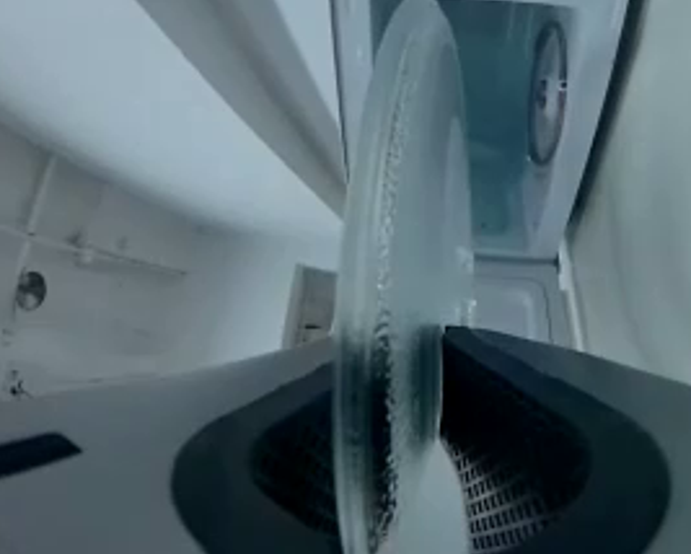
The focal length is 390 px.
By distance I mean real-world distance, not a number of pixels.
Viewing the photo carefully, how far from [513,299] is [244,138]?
100.7cm

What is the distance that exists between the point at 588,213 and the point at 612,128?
0.099m

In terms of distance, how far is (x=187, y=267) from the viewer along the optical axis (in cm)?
364.9

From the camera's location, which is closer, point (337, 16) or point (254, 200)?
point (337, 16)

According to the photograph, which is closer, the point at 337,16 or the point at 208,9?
the point at 337,16

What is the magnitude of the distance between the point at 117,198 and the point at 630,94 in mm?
3033

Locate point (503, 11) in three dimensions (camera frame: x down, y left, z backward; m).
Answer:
(-0.349, -0.205, -0.410)

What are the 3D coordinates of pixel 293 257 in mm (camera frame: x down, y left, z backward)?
(-158, 442, -3465)

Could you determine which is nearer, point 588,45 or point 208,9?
point 588,45

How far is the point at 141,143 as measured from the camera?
1466mm

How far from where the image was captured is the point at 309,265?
3.495 m

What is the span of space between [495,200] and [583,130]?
0.721 feet

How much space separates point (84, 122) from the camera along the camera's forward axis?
1376 mm

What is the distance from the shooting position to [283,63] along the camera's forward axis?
0.965m

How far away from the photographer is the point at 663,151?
204 mm

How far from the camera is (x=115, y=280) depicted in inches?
121.85

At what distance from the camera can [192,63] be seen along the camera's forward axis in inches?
30.12

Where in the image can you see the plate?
(394, 231)
